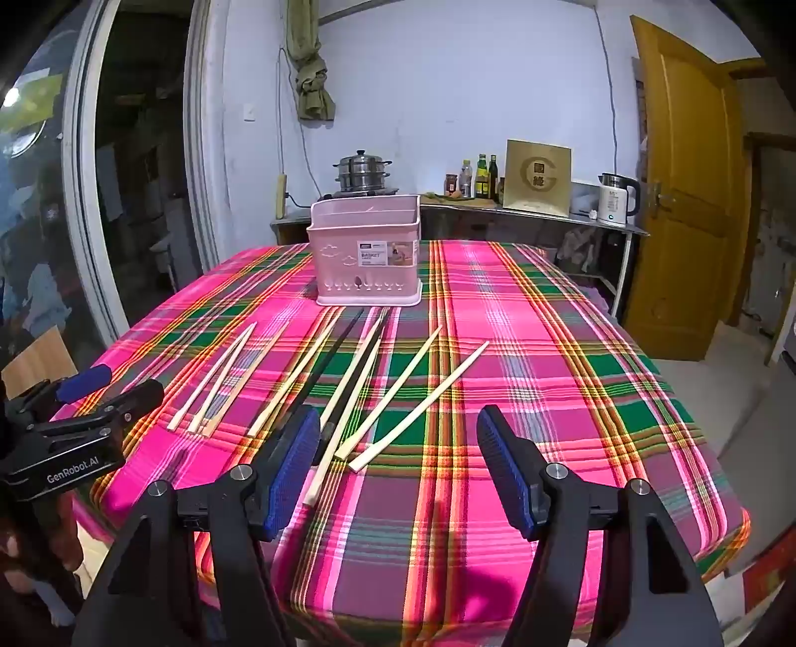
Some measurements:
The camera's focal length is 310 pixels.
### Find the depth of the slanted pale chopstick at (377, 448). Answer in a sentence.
The slanted pale chopstick at (377, 448) lies at roughly 20.5 cm from the camera.

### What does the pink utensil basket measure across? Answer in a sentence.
The real width of the pink utensil basket is roughly 13.9 cm.

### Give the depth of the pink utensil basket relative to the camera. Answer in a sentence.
The camera sees the pink utensil basket at a depth of 37.2 cm.

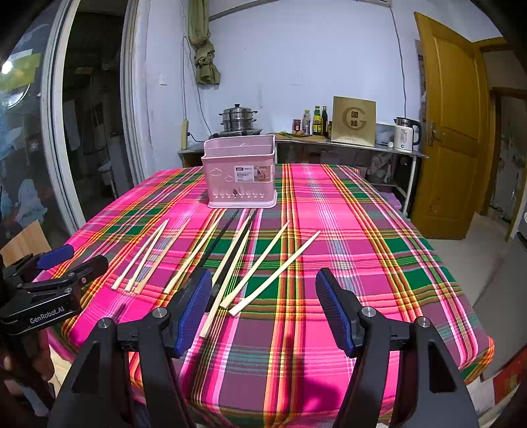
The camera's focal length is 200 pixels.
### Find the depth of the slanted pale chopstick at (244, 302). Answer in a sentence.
The slanted pale chopstick at (244, 302) lies at roughly 20.6 cm from the camera.

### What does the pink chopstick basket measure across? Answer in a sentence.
The real width of the pink chopstick basket is roughly 14.2 cm.

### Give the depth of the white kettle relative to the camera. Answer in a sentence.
The camera sees the white kettle at a depth of 102.1 cm.

